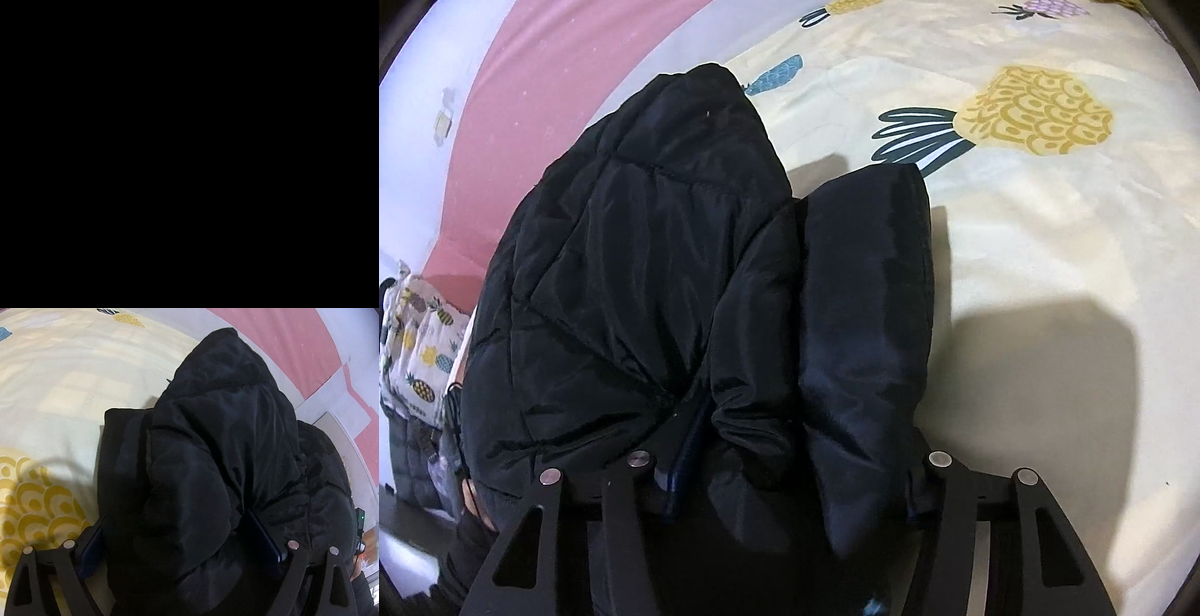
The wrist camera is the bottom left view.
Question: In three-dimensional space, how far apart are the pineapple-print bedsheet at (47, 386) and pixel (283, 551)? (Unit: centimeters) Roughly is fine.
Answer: I get 22 cm.

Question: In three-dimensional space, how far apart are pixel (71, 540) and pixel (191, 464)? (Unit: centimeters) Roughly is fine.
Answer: I get 8 cm.

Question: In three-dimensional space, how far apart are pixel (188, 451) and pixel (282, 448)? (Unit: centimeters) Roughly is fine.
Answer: I get 8 cm.

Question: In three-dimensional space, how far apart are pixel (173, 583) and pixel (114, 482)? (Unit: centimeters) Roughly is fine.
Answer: I get 7 cm.

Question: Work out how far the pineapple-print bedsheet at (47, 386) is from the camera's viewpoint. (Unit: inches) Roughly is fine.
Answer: Looks like 4 in.

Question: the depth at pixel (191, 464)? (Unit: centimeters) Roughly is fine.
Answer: Pixel (191, 464) sits about 8 cm away.

